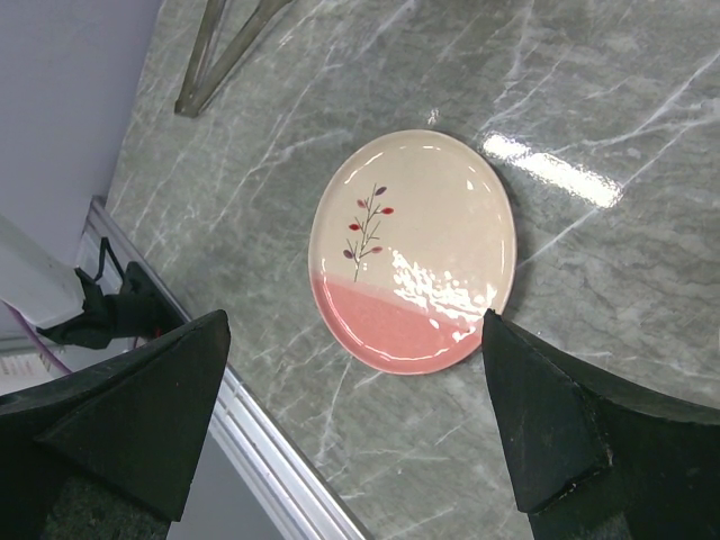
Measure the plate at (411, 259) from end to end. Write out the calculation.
Real size ≈ 20.6 cm
Endpoints: (412, 131), (412, 374)
Size in the image = 374 − 131 = 243 px
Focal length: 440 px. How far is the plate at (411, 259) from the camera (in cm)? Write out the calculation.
Depth = focal length × real size / size in the image = 440 × 20.6 / 243 = 37.3 cm
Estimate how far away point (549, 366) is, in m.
0.095
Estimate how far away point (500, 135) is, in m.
0.345
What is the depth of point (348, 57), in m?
0.440
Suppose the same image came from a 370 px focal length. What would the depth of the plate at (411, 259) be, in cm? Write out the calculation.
Depth = focal length × real size / size in the image = 370 × 20.6 / 243 = 31.4 cm
